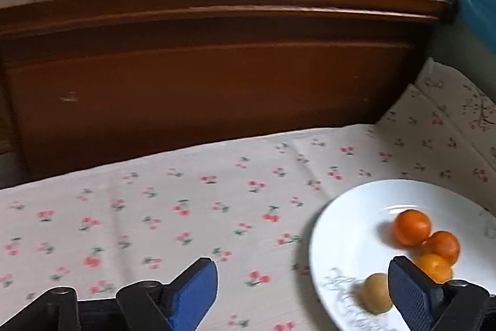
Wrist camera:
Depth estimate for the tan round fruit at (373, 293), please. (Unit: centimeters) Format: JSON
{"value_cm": 27.1}
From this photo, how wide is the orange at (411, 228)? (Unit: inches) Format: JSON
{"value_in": 1.3}
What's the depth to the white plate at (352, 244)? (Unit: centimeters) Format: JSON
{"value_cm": 32.6}
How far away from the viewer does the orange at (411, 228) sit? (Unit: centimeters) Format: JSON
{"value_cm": 32.4}
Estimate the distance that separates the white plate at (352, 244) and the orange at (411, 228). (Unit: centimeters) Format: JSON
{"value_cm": 5.2}
